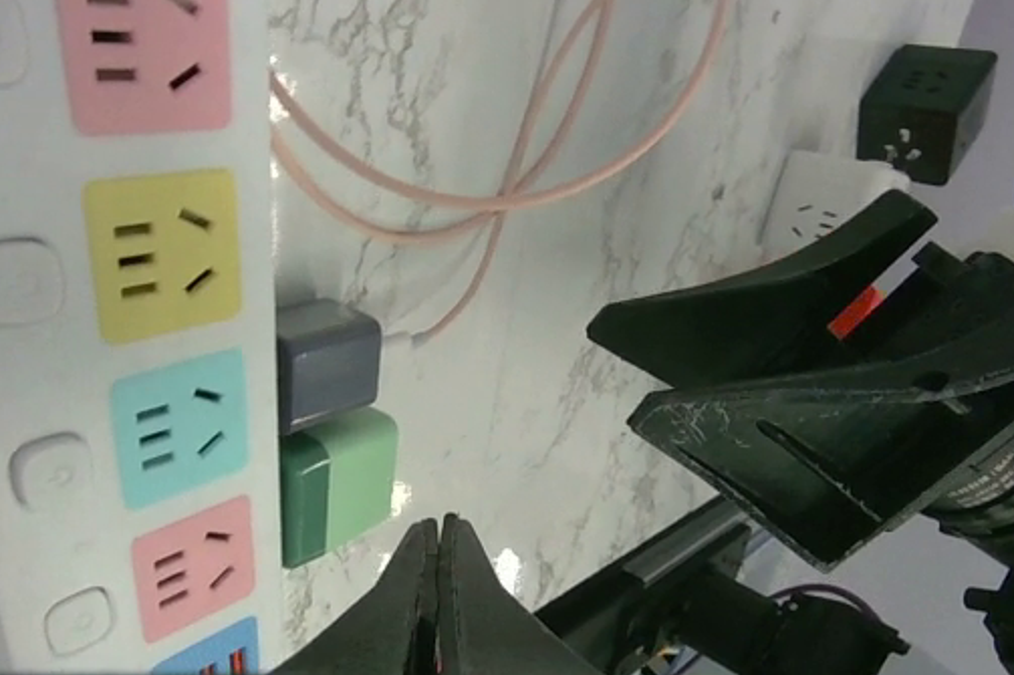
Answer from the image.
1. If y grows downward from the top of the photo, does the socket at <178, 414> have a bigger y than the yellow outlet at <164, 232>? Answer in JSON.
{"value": "yes"}
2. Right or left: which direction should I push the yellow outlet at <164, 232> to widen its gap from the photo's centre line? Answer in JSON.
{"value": "left"}
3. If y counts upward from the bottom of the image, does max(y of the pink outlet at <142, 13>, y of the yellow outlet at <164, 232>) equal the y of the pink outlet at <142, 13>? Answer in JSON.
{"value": "yes"}
